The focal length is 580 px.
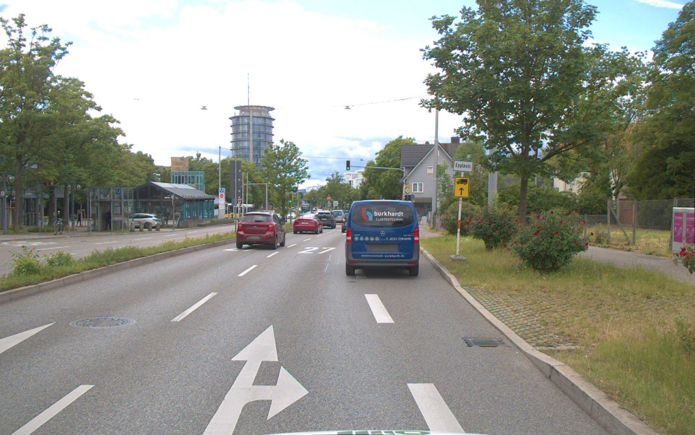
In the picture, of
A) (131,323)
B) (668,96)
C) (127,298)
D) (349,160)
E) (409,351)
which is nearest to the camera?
(409,351)

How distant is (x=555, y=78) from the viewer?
17.3 meters

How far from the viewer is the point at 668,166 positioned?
39.2m

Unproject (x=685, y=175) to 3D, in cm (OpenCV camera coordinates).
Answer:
(2491, -276, 4385)

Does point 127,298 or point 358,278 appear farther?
point 358,278

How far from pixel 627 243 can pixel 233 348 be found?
64.9ft

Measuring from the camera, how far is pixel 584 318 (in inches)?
323

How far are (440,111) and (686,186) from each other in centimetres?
3044

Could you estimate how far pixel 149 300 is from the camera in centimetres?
1011

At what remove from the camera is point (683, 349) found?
6032 millimetres

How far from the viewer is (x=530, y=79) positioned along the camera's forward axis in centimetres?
1703

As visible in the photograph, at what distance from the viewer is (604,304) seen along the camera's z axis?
9.65m

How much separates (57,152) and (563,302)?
43363mm

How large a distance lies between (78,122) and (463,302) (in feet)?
157

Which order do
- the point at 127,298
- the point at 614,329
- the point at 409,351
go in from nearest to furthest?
the point at 409,351 < the point at 614,329 < the point at 127,298

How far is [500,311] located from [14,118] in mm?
39073

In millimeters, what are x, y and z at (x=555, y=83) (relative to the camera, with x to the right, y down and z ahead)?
(5096, -3122, 14747)

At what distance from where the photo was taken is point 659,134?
38596mm

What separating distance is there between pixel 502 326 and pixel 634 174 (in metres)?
41.9

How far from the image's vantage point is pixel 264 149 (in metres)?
50.6

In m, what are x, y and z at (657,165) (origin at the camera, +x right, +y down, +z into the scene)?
(22.46, -3.44, 43.14)

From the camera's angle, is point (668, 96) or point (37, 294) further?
point (668, 96)

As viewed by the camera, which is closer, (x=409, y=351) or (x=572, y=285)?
(x=409, y=351)
